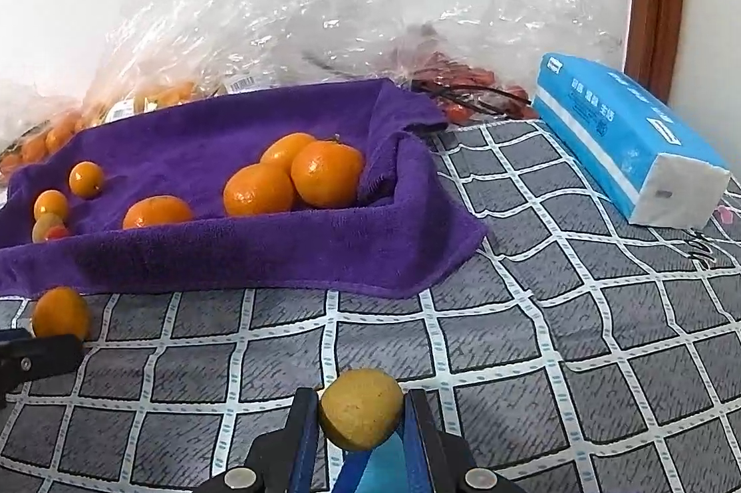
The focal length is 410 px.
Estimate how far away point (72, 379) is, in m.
0.165
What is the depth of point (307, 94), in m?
0.321
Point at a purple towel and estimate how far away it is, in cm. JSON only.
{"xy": [406, 236], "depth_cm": 18.0}
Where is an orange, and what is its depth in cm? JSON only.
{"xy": [258, 188], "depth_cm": 21.3}
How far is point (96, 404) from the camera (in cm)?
15.6
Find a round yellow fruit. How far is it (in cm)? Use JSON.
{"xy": [361, 407], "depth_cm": 10.7}
